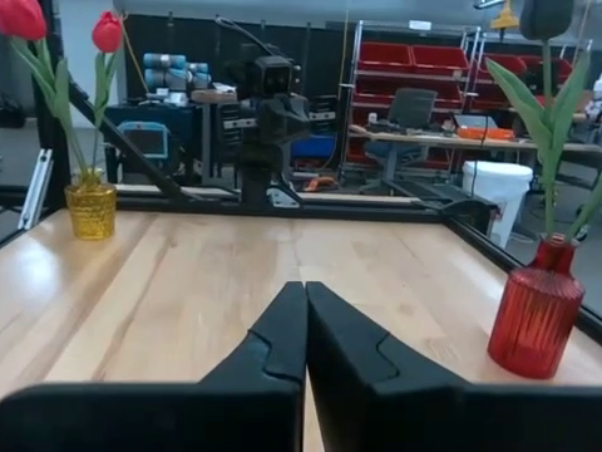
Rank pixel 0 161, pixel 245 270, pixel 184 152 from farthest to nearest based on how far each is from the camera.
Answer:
pixel 0 161, pixel 184 152, pixel 245 270

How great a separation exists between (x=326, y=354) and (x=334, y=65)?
4600mm

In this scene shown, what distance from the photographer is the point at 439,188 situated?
259.3cm

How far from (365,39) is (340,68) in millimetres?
402

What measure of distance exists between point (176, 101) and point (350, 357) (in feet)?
9.295

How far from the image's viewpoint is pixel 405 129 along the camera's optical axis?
3571 mm

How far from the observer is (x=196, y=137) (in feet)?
9.249

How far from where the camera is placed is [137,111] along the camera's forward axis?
8.419 feet

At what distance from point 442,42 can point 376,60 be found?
73.8 centimetres

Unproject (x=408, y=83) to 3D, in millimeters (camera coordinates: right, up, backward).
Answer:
(1126, 1510, -4406)

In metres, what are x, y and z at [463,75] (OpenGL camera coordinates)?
(1.686, 1.567, -4.381)

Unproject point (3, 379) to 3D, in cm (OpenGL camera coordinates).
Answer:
(-24.5, -12.6, -31.0)

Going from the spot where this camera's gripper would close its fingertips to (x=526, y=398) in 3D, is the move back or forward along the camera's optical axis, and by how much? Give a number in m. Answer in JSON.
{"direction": "back", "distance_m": 0.073}

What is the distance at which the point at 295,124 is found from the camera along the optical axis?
1.797 ft

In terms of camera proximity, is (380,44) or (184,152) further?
(380,44)

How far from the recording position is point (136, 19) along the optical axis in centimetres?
370.2

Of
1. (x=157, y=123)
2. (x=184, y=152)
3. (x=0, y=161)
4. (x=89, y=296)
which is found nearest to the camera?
(x=89, y=296)

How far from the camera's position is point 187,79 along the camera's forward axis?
2731mm

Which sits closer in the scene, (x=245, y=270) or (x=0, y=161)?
(x=245, y=270)

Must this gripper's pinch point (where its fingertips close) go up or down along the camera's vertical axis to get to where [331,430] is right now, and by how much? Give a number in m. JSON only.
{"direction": "down", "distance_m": 0.019}

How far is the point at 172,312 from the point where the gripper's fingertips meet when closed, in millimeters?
356

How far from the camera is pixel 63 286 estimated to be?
45.6 cm

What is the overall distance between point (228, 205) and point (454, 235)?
16.31 inches

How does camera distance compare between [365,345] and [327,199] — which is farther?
[327,199]

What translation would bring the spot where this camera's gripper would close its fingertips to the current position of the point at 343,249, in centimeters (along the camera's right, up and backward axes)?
(6.3, -1.7, -53.4)

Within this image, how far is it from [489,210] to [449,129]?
9.400 ft

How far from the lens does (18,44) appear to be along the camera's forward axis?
43.3 centimetres
